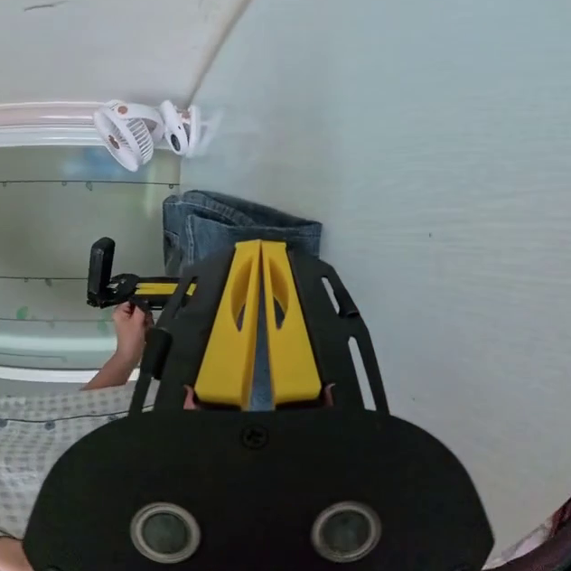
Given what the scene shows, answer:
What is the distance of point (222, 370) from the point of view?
6.8 centimetres

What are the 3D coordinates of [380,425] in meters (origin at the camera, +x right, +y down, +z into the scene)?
(0.022, 0.033, 0.053)

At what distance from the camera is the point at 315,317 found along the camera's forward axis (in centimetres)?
8.3

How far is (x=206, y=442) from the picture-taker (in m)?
0.05

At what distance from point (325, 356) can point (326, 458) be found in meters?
0.03

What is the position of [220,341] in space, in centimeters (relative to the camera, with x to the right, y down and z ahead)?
(-1.9, 1.7, 7.5)

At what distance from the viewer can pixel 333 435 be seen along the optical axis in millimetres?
52

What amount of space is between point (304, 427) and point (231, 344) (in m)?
0.03

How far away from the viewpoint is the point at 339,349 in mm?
75

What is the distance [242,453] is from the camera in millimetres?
47

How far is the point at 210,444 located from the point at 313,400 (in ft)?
0.09

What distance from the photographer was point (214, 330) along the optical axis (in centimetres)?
7.7

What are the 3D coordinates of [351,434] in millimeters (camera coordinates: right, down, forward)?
(15, 33, 52)

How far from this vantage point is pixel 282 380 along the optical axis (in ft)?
0.22

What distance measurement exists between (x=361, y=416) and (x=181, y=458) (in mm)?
40

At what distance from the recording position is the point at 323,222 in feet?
0.62

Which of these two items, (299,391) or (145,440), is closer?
(145,440)
